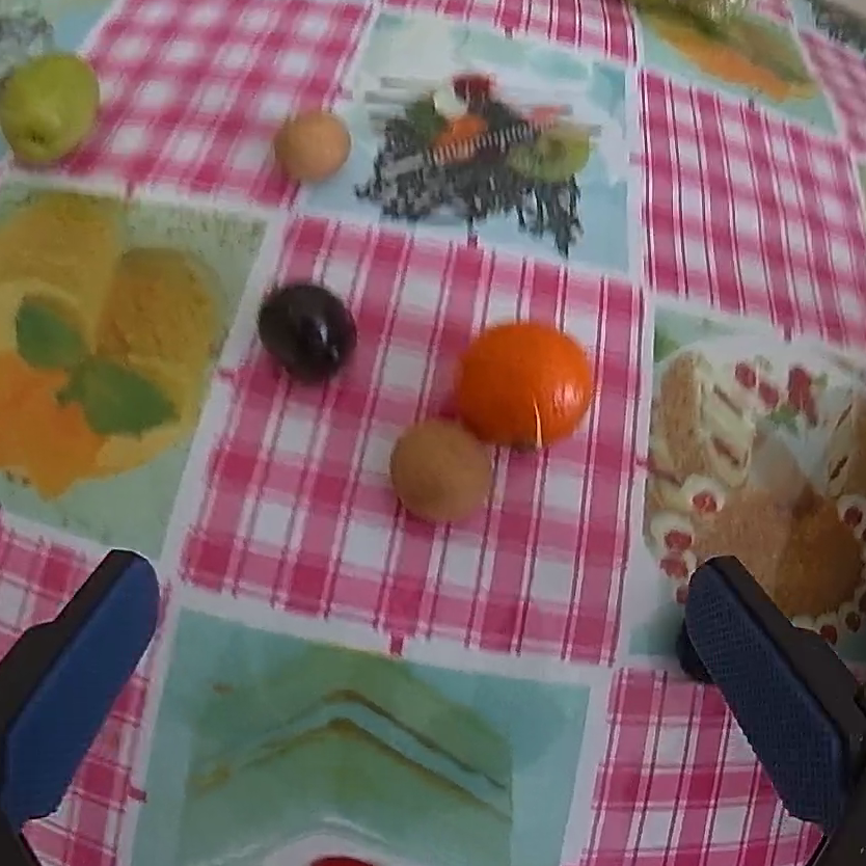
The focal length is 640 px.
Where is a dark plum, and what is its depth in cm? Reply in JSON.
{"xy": [305, 332], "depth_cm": 16.4}
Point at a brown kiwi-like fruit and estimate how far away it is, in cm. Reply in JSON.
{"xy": [440, 469], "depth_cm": 15.3}
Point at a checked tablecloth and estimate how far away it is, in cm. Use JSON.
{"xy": [490, 33], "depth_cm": 25.2}
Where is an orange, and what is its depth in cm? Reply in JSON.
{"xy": [523, 383], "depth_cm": 15.4}
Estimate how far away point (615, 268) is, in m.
0.208
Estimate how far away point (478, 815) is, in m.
0.135
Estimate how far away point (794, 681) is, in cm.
6.8
